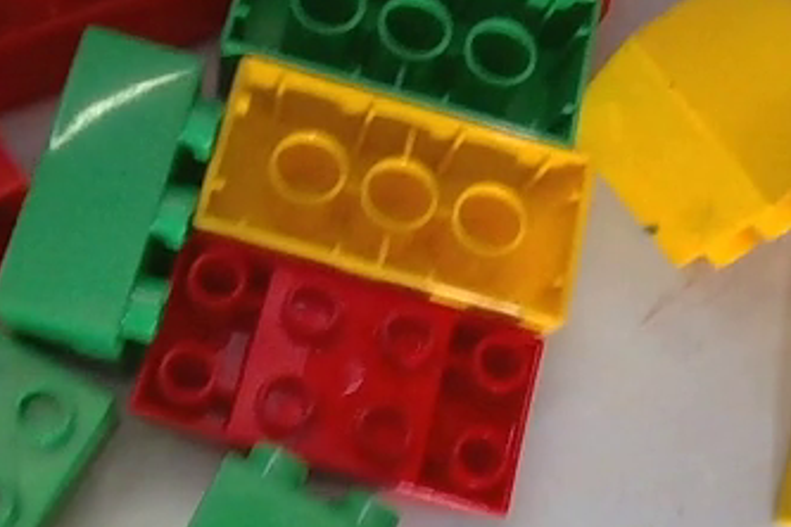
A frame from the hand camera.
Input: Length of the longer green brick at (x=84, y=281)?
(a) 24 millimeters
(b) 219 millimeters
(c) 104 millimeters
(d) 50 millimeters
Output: d
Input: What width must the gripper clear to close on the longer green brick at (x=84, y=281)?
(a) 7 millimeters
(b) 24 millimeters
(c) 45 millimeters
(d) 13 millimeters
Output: b
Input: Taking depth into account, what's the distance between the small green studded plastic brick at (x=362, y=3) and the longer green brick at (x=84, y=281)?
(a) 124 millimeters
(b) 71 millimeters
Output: b
